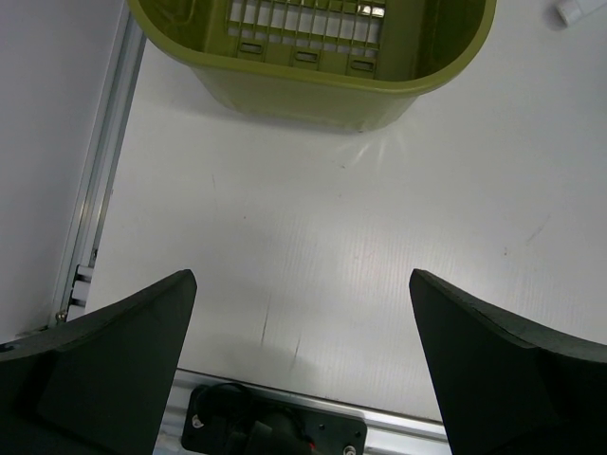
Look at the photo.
estimated depth of the spot at (485, 353) (mm): 89
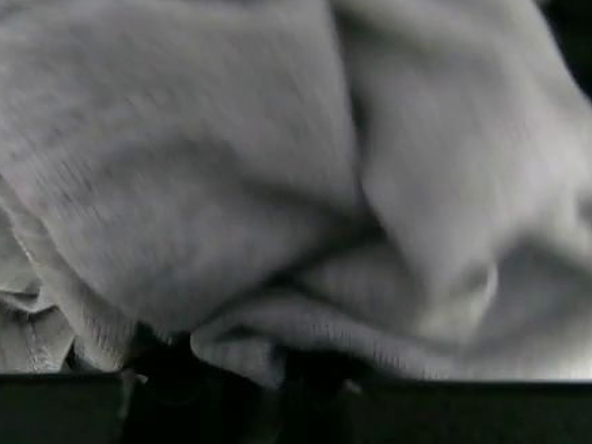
estimated depth of the spot at (371, 234) (mm): 92
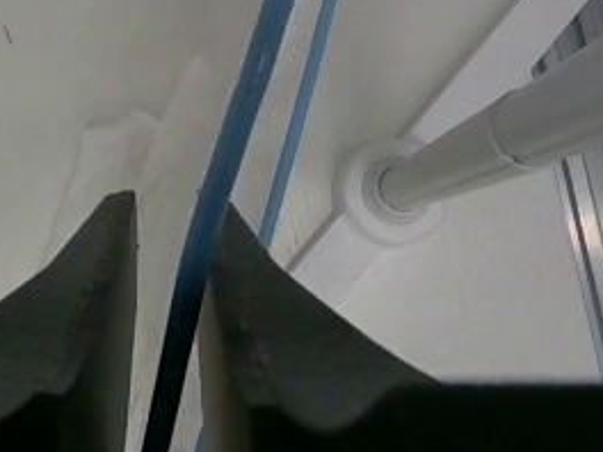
estimated depth of the spot at (12, 348) (mm): 83
